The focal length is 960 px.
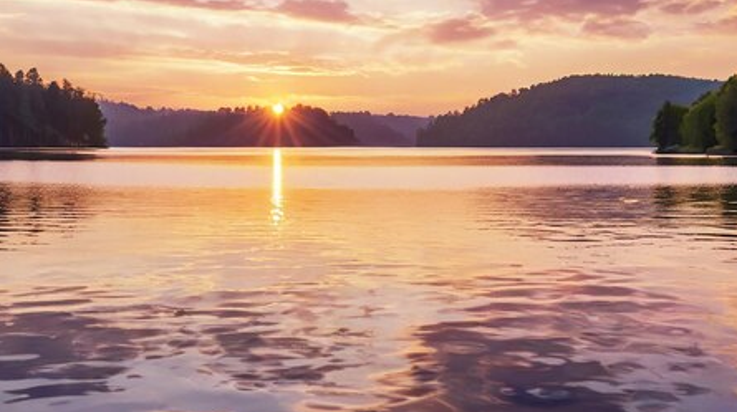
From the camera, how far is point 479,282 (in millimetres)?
28815

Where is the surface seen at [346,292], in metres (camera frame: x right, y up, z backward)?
(-0.60, -2.38, -26.41)

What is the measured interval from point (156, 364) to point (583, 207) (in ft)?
164

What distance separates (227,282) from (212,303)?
4.14 metres

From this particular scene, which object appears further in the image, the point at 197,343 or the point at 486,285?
the point at 486,285

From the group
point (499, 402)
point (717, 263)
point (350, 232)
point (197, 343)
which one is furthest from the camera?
point (350, 232)

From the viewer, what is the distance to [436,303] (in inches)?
967

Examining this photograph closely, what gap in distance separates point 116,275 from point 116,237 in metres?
13.0

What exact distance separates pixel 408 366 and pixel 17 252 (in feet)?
77.9

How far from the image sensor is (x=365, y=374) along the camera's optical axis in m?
16.6

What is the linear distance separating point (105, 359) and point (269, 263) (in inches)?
615

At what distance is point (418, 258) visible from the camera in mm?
34662

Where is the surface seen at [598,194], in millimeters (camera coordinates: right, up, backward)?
(19030, 964, -80261)

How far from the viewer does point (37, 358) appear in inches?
699

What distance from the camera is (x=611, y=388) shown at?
16.0 m

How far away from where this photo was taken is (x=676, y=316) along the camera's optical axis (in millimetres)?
23125

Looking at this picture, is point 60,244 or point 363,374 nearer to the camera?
point 363,374

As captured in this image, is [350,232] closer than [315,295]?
No

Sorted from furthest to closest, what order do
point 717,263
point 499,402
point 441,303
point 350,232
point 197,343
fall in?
1. point 350,232
2. point 717,263
3. point 441,303
4. point 197,343
5. point 499,402

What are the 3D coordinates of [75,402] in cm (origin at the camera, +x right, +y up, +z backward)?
(-451, -304, -1454)

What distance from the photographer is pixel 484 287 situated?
27.8 meters

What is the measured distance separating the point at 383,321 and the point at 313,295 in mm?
4460

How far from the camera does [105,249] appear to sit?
37.2 m
